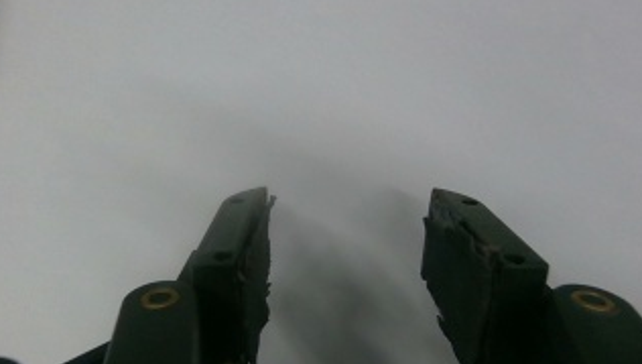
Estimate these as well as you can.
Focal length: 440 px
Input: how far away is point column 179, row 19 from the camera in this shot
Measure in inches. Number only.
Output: 6.5
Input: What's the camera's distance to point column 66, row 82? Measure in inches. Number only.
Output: 5.8
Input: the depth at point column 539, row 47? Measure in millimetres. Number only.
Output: 166
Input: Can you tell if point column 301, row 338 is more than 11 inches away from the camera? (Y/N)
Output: N
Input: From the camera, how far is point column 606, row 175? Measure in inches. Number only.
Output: 5.5
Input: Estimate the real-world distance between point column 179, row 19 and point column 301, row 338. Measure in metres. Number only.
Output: 0.124
